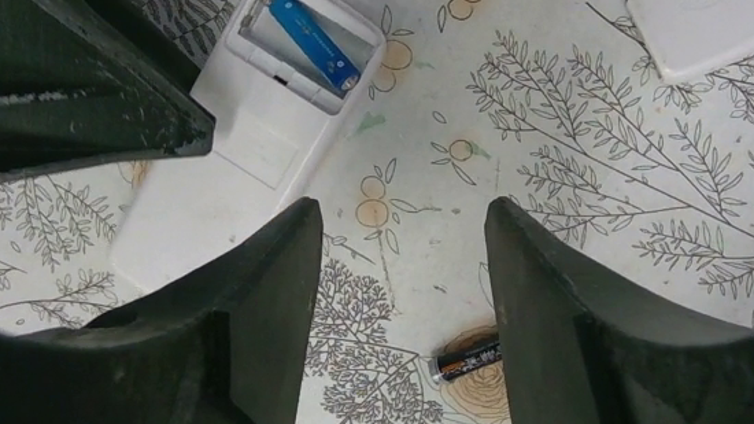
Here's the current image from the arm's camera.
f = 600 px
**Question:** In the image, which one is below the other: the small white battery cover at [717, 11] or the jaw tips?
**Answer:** the jaw tips

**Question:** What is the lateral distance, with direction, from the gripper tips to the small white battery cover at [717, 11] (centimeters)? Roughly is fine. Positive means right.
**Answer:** 11

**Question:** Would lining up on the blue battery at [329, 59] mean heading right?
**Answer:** no

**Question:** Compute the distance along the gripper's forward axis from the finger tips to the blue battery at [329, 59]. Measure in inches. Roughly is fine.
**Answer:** 3

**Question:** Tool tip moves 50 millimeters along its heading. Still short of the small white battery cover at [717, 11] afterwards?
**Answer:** yes

